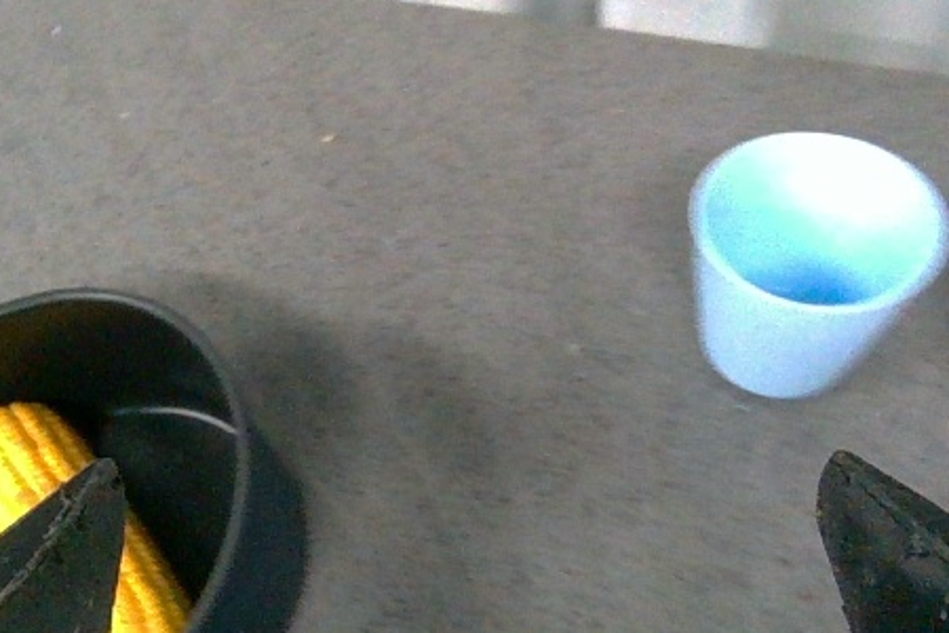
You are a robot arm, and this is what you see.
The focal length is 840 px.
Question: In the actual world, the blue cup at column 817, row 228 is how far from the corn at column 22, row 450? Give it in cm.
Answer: It comes to 31.8 centimeters.

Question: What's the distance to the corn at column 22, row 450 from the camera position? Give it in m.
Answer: I'd estimate 0.330 meters.

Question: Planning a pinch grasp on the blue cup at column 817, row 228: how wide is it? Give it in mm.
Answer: My estimate is 99 millimeters.

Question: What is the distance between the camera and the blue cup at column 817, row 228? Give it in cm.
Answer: Looks like 31.4 centimeters.

